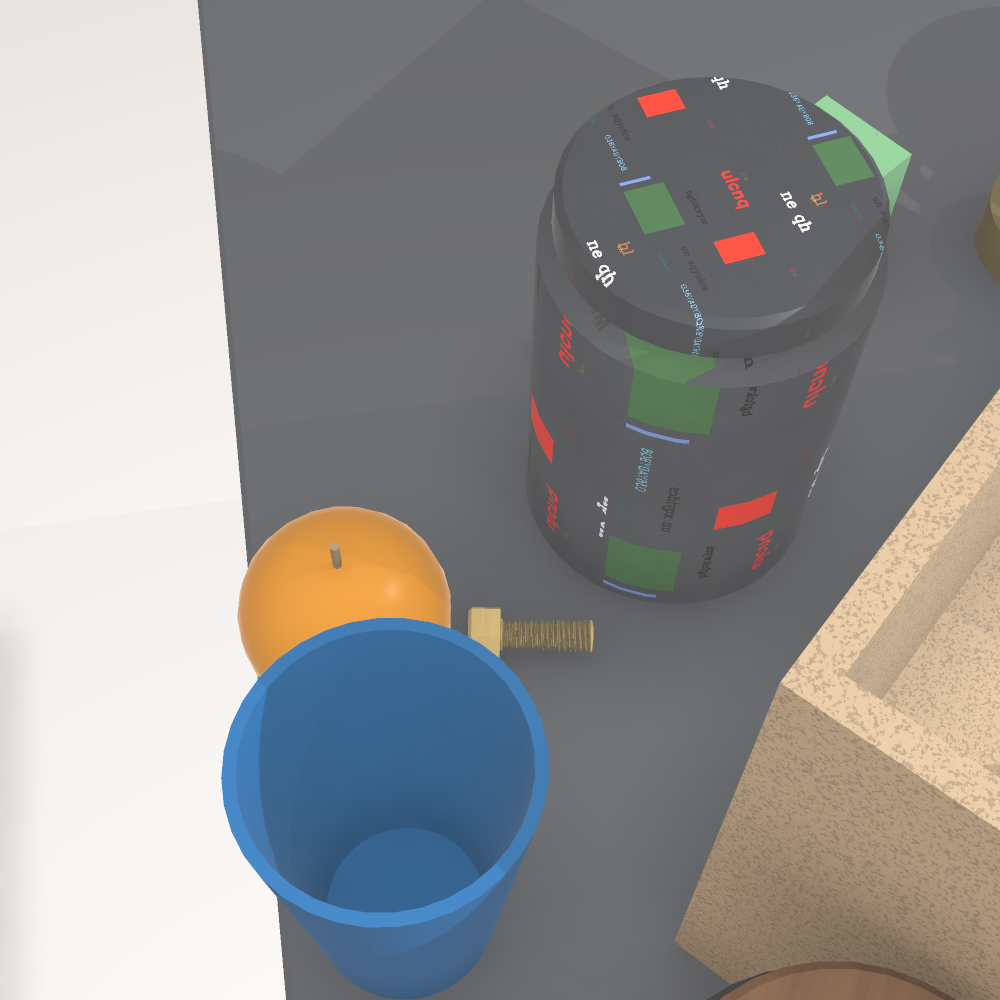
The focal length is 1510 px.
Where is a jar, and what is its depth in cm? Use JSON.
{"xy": [696, 331], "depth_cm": 35.1}
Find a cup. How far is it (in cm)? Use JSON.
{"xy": [388, 796], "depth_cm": 40.7}
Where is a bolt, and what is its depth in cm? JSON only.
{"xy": [526, 633], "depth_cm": 44.8}
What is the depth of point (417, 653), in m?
0.348
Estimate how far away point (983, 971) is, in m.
0.297
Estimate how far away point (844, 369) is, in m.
0.381
